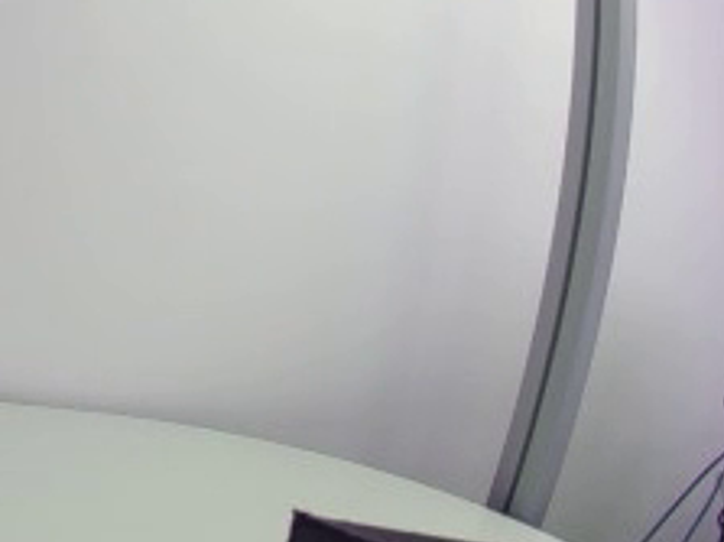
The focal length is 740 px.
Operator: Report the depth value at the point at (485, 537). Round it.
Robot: 66 cm
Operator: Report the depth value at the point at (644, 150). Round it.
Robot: 115 cm
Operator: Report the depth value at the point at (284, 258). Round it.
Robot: 84 cm
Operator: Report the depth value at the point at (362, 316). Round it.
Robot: 90 cm
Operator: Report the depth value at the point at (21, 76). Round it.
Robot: 68 cm
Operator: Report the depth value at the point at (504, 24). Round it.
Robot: 94 cm
